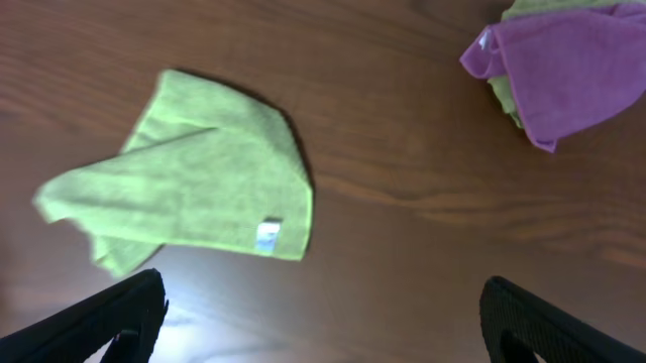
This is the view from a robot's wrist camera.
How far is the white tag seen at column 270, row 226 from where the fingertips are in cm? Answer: The fingertips are 29.3 cm from the white tag seen at column 270, row 226.
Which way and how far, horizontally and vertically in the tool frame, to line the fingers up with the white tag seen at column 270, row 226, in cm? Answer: The alignment correction needed for the white tag seen at column 270, row 226 in the gripper's own frame is 6.0 cm left and 13.6 cm down.
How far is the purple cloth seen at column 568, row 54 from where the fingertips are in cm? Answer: The fingertips are 39.7 cm from the purple cloth.
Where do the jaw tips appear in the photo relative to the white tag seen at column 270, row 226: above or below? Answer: The jaw tips appear below the white tag seen at column 270, row 226 in the photo.
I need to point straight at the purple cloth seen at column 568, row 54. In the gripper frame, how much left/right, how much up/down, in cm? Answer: Aligning the claw with the purple cloth seen at column 568, row 54 in gripper coordinates takes 26.0 cm right and 5.0 cm up.
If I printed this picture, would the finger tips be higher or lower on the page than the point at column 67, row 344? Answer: The finger tips are higher in the picture.
